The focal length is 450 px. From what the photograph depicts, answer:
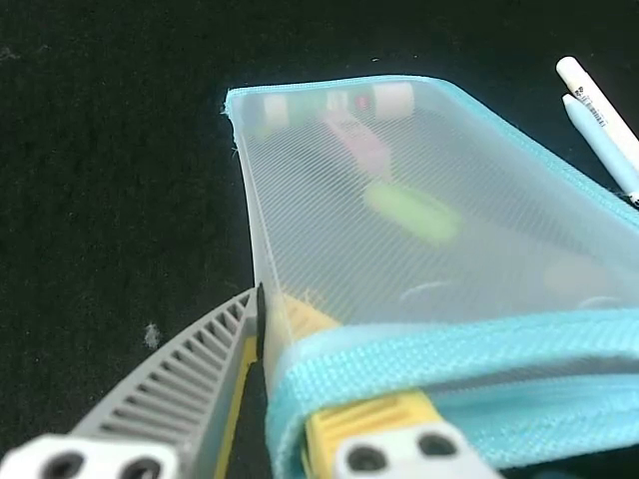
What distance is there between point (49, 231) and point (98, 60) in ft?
0.363

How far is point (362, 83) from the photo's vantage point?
0.281m

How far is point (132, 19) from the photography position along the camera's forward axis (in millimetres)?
291

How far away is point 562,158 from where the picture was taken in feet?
0.898

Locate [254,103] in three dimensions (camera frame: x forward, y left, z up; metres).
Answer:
(0.277, 0.033, 0.079)

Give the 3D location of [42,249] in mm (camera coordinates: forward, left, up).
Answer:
(257, 150, -10)

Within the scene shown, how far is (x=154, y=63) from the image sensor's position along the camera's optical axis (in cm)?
28.4

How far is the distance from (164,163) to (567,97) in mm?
247

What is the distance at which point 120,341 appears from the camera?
0.246 meters

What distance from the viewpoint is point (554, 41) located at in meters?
0.290

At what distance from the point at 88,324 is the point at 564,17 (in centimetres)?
34.6

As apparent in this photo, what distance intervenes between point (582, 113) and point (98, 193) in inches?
11.42

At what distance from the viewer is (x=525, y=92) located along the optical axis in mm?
282

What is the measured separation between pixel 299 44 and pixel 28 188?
0.603 ft

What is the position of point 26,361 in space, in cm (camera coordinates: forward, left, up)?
(24.3, 15.1, -6.9)

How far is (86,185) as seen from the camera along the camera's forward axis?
266 mm

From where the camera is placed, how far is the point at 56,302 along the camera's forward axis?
250 millimetres

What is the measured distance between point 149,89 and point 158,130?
2.8 cm
